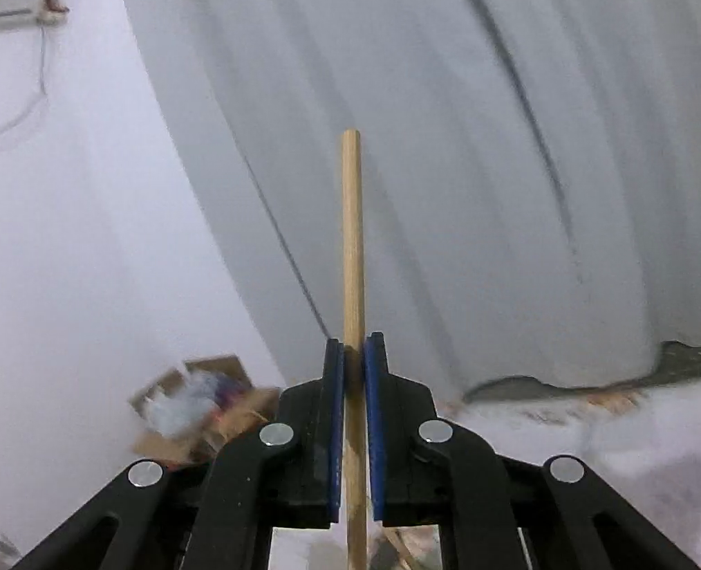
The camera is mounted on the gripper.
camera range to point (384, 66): 114 cm
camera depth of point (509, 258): 120 cm
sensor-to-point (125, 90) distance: 126 cm
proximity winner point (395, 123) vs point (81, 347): point (395, 123)
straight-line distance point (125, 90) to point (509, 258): 143 cm
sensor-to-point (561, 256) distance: 110 cm
